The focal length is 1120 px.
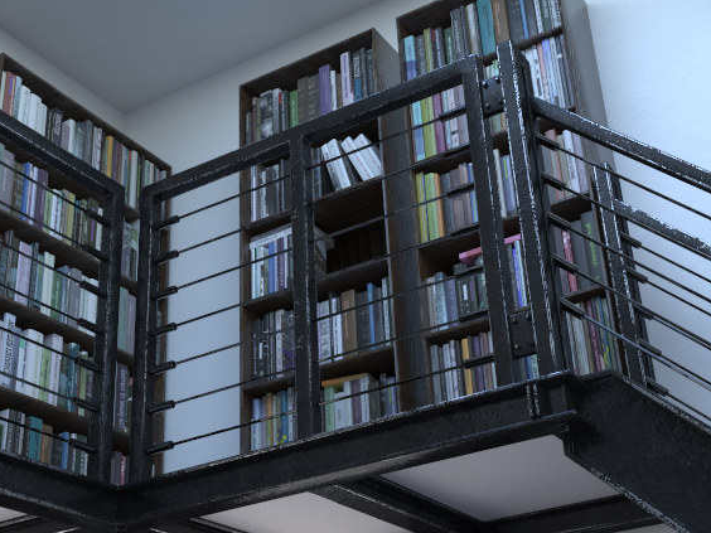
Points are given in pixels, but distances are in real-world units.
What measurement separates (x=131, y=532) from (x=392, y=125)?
159cm

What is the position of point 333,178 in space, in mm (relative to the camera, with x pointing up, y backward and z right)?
(285, -3621, -70)

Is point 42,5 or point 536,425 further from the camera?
point 42,5

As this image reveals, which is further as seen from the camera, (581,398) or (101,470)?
(101,470)

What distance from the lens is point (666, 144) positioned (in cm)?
330

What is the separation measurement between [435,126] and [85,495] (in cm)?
155

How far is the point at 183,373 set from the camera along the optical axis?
3990 mm

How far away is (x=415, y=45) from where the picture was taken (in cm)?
363

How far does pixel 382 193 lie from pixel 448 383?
2.43ft

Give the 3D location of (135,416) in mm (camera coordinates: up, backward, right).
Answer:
(-366, -2731, -535)

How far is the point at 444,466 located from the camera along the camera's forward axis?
8.52 ft

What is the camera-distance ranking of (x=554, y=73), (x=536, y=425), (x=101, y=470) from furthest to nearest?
(x=554, y=73) → (x=101, y=470) → (x=536, y=425)

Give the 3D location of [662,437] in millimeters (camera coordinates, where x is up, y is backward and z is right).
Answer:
(-324, -2090, 580)

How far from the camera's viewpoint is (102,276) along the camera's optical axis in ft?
9.47

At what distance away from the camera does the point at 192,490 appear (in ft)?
8.39

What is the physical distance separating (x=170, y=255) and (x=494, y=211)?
926 mm

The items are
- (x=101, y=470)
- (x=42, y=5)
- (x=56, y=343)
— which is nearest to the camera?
(x=101, y=470)

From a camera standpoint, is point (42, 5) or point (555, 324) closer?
point (555, 324)

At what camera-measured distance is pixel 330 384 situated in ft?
10.9

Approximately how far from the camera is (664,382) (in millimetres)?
3022

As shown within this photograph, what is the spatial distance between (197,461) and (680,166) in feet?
6.98

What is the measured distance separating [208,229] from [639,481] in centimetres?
244

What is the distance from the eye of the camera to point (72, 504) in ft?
8.34
